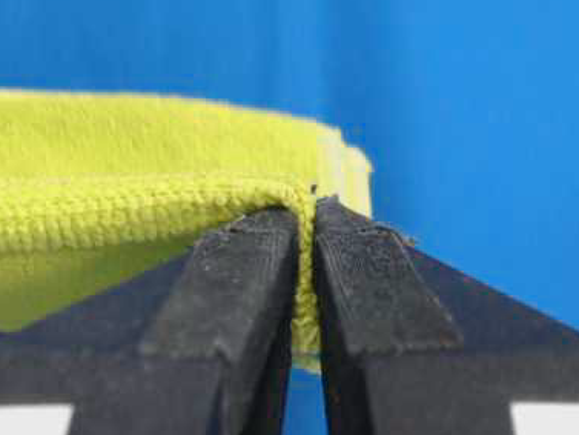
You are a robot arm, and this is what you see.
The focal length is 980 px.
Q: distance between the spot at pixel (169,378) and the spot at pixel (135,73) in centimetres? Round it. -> Approx. 14 cm
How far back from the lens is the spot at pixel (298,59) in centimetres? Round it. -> Approx. 21 cm
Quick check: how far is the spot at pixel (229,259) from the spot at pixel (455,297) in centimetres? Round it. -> Approx. 3 cm
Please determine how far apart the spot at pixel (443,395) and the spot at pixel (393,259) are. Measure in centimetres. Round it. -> Approx. 5 cm
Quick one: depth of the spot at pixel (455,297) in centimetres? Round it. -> Approx. 11 cm
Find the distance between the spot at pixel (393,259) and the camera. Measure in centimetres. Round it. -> Approx. 12 cm
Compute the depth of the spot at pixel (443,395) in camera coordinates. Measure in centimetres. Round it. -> Approx. 8 cm
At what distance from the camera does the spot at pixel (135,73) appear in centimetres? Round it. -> Approx. 21 cm
